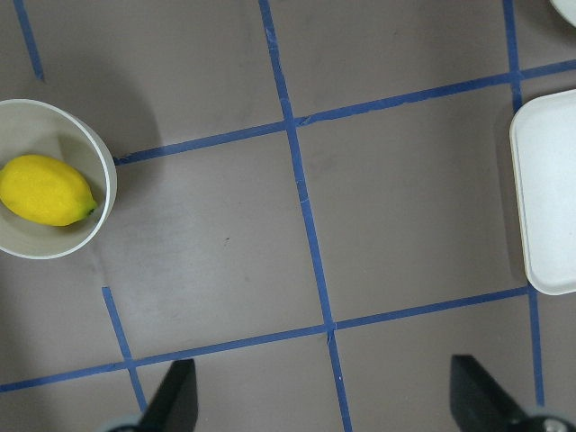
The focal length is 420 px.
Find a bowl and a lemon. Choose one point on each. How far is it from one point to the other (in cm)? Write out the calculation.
Bowl: pixel (34, 128), depth ≈ 43.7 cm
Lemon: pixel (42, 189), depth ≈ 40.1 cm
Offset in the image plane ≈ 7.3 cm
Depth offset = 43.7 - 40.1 = 3.6 cm
Distance = sqrt(offset in the image plane^2 + depth offset^2) = sqrt(7.3^2 + 3.6^2) = 8.1 cm
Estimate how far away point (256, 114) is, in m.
0.441
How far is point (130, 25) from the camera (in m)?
0.422
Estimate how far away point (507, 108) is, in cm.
43.8
